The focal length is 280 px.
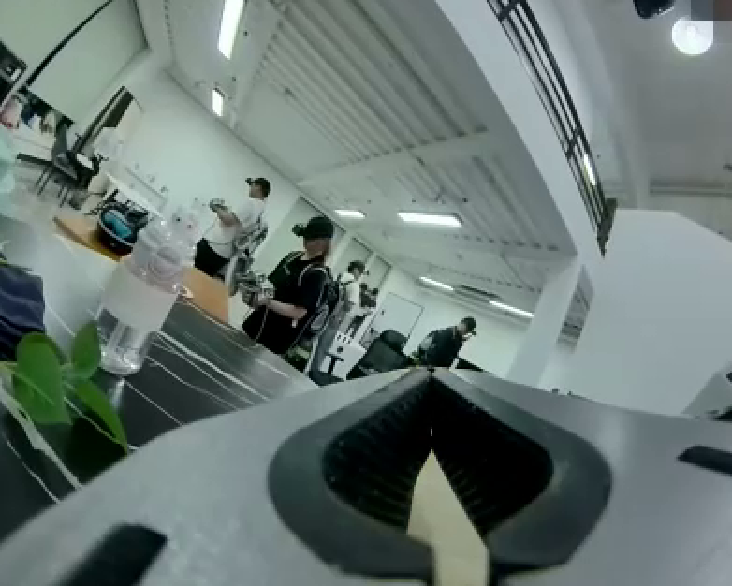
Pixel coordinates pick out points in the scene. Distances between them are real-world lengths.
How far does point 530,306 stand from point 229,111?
6.424m

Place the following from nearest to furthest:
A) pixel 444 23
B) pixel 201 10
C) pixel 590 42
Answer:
pixel 444 23
pixel 590 42
pixel 201 10

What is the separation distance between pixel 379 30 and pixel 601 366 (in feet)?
12.661

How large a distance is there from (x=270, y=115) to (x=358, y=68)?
8.064ft

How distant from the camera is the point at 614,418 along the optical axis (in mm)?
58

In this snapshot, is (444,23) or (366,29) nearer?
(444,23)

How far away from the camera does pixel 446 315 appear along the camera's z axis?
17.251 feet

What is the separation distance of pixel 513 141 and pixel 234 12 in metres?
2.573

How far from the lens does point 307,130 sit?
3749 millimetres

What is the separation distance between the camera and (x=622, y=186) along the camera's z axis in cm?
314.4

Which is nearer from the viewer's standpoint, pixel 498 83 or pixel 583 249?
pixel 498 83

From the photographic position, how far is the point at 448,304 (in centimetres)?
528.7

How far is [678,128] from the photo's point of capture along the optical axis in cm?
198.7

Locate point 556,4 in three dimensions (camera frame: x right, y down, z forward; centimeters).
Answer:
(207.2, -328.0, 168.6)

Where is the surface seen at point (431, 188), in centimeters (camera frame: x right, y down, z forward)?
(80.6, -131.9, 332.4)

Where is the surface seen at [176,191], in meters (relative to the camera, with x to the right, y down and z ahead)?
(-3.652, -1.719, 4.830)

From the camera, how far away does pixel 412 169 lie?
3131mm

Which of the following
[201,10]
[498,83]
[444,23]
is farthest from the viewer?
[201,10]

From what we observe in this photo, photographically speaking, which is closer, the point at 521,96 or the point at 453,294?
the point at 521,96

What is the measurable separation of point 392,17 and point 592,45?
2848 mm

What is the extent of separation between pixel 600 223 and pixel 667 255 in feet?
3.303

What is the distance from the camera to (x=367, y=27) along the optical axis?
1.562 meters

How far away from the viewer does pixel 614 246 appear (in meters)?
2.693
